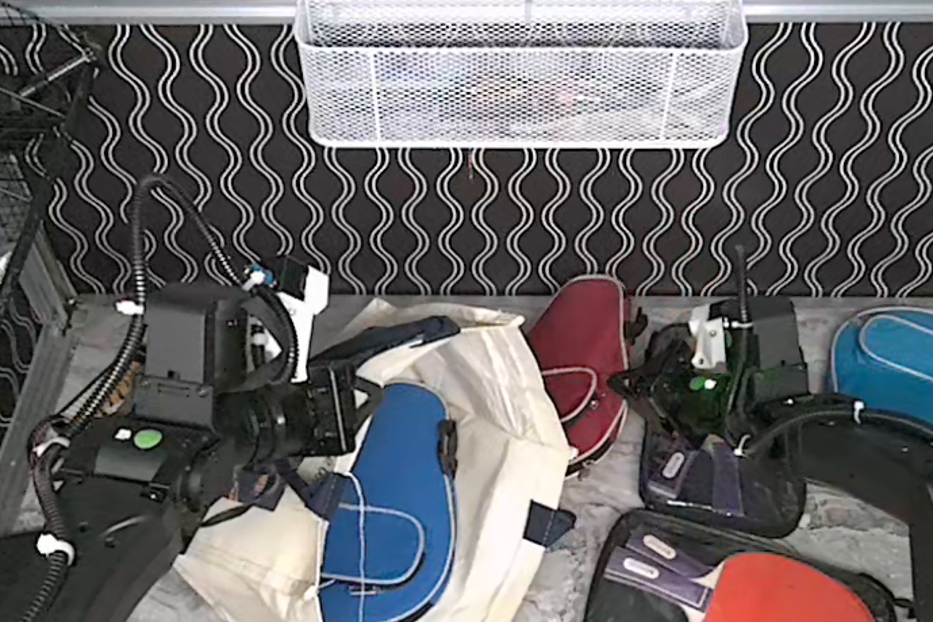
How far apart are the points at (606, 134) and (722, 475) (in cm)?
37.1
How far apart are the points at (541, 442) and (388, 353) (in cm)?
18.7
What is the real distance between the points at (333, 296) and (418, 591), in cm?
31.4
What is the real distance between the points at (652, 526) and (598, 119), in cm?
40.1
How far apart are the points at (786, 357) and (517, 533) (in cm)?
28.8
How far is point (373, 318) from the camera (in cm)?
105.3
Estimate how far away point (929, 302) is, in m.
1.27
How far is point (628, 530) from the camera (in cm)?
100.8
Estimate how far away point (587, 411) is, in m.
0.99
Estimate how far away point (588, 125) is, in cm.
91.8
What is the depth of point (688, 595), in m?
0.94
